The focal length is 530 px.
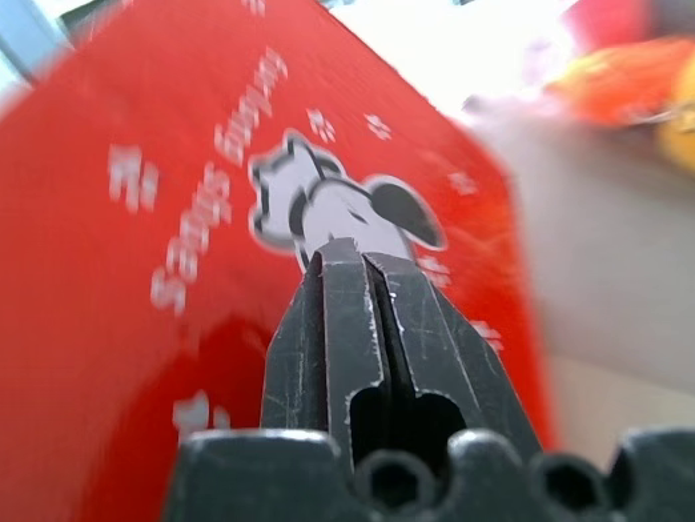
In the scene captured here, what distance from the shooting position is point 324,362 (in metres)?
0.066

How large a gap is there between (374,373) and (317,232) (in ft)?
0.288

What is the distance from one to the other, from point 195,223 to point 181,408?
0.141 ft

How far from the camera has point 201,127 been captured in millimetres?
138

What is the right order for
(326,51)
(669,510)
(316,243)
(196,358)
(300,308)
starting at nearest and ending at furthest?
(669,510), (300,308), (196,358), (316,243), (326,51)

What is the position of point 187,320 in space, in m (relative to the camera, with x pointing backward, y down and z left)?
(-0.109, 0.012, 0.033)

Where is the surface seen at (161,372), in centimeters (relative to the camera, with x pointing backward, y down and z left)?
(-10.1, 2.1, 3.6)

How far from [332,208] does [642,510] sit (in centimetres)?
11.8

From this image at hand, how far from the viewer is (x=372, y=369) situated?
2.52 inches

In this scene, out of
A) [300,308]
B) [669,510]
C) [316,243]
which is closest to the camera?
[669,510]

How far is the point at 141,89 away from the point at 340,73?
0.090m

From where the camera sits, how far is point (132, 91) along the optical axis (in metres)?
0.128

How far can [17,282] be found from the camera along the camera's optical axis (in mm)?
93

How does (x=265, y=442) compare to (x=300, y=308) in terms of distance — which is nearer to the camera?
(x=265, y=442)

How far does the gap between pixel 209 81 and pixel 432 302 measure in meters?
0.106

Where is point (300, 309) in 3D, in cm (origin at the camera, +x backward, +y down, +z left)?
(-7.8, 0.7, 0.7)

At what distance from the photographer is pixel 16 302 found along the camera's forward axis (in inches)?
3.58

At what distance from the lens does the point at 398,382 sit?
0.217ft

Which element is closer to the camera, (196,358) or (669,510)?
(669,510)

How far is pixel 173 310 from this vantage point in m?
0.108

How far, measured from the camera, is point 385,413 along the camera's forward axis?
0.066 metres

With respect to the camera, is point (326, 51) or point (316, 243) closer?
point (316, 243)
